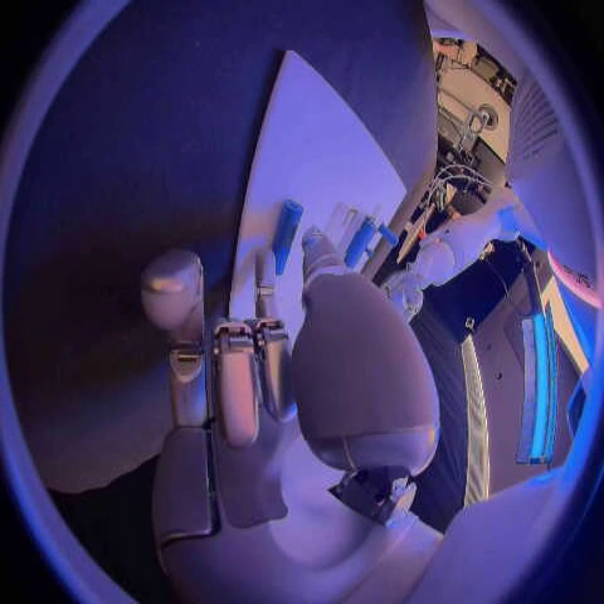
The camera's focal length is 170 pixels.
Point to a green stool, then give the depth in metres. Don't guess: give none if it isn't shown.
none
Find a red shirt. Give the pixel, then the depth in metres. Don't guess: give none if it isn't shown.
none
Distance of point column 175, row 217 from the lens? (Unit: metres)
That's 0.069 meters.
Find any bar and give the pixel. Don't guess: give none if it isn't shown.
column 286, row 234
